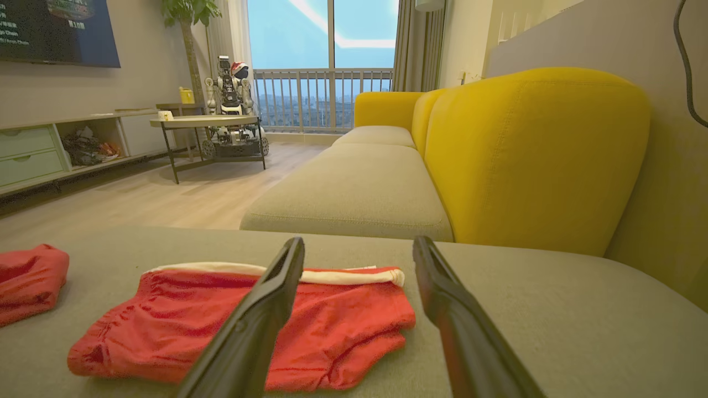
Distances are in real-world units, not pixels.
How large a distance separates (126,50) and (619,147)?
3.00 metres

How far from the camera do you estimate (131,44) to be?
83.71 inches

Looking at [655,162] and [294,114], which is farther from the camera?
[294,114]

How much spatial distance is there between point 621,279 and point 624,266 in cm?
6.4

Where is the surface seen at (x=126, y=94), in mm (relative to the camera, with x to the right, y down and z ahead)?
(-1851, -830, 2148)

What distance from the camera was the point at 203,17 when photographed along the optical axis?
2.26 m

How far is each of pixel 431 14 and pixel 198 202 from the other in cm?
266.3

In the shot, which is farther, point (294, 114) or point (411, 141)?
point (294, 114)

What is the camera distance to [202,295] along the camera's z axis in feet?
0.95

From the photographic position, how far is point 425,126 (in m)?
1.45

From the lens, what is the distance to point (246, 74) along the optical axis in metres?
2.75

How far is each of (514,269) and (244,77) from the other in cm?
297.3

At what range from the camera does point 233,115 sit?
2307 mm

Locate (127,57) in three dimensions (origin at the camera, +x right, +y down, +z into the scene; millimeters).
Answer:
(-1826, -1124, 2115)

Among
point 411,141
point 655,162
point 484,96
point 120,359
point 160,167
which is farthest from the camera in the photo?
point 160,167

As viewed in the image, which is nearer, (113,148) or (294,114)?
(113,148)

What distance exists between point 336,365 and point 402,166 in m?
0.90

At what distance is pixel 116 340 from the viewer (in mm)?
228

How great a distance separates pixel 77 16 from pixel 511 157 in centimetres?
266.5

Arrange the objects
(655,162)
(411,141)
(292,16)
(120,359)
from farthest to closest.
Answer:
(292,16) > (411,141) > (655,162) > (120,359)

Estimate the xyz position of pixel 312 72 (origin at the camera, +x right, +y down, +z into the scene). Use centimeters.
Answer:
(-48.4, -143.5, 313.8)

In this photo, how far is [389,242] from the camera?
46.5 centimetres

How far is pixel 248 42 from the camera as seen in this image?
120.37 inches
